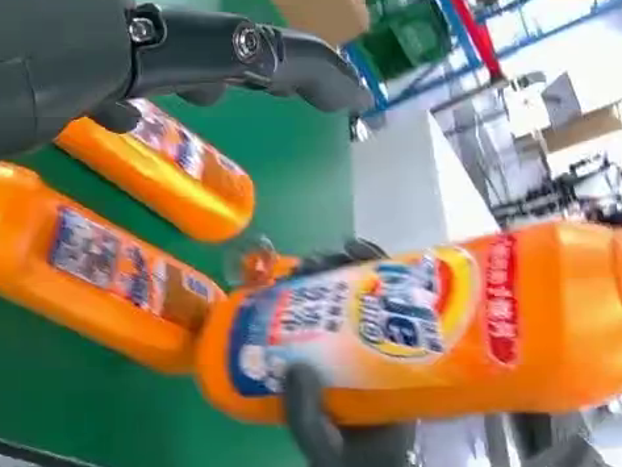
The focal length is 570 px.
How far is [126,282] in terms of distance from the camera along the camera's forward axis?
37.5 centimetres

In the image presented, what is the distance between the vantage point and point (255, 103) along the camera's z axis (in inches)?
31.79

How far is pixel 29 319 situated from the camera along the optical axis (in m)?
0.370

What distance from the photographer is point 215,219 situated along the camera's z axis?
1.700 feet

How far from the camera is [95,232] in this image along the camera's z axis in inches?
14.50

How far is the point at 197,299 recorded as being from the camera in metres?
0.436

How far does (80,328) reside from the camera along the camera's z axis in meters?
0.357

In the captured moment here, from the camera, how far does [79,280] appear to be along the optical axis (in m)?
0.343
